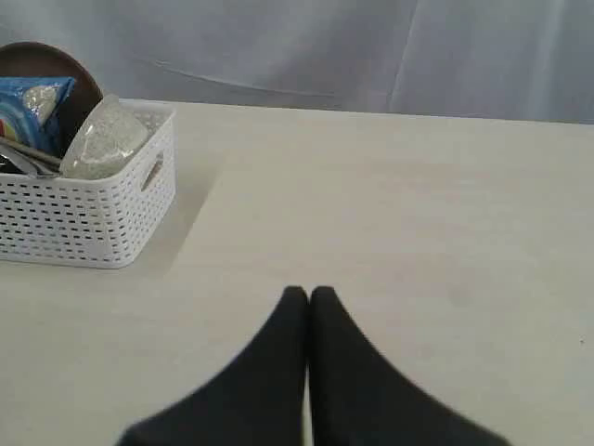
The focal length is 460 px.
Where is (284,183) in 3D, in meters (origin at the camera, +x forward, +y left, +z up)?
(0.502, 0.013, 0.024)

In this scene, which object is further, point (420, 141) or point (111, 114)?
point (420, 141)

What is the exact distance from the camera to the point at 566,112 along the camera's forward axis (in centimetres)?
74.7

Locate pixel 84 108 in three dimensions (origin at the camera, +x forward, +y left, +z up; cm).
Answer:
(43.1, 19.7, 9.0)

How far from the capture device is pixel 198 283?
371 mm

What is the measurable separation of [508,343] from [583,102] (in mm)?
565

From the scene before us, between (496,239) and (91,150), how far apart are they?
361mm

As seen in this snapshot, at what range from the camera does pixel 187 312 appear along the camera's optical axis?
1.134 feet

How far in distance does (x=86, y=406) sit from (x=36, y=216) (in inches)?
6.07

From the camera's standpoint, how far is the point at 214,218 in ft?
1.46

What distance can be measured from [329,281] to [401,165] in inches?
8.67

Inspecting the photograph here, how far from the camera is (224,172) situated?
519 mm

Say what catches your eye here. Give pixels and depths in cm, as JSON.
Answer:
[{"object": "basket", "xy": [83, 214], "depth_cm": 35.1}]

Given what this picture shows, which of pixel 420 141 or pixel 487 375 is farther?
pixel 420 141

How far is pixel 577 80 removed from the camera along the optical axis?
713 millimetres

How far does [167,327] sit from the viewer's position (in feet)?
1.09

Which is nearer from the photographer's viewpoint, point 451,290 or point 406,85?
point 451,290

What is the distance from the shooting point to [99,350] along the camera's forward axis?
31.6cm
